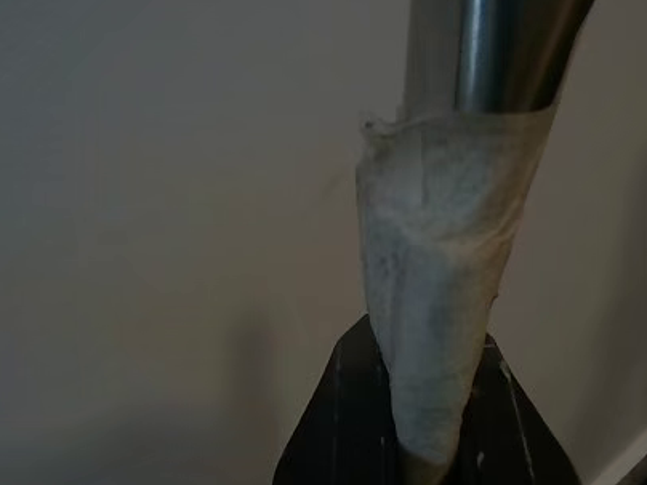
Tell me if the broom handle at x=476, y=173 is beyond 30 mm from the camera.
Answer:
yes
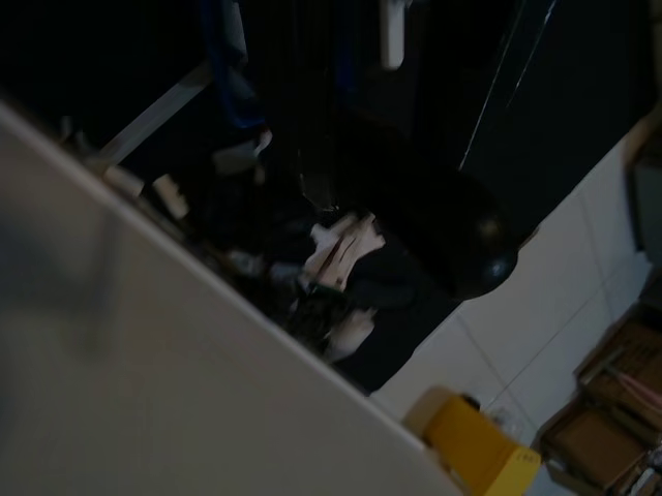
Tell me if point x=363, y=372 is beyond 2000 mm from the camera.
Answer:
no
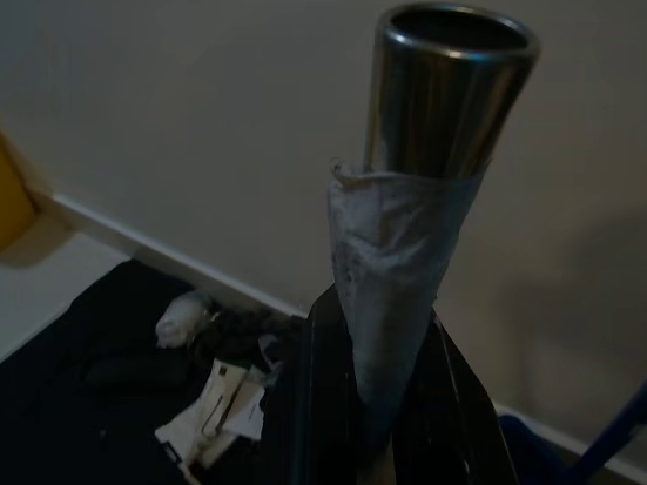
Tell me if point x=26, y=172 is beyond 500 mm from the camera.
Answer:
yes
